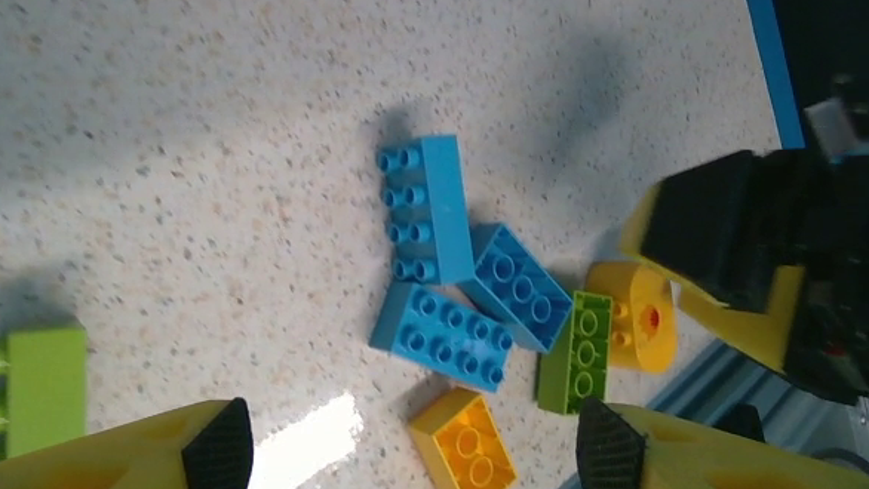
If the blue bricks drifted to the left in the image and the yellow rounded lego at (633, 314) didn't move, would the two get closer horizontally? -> no
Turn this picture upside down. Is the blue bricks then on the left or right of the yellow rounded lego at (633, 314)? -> right
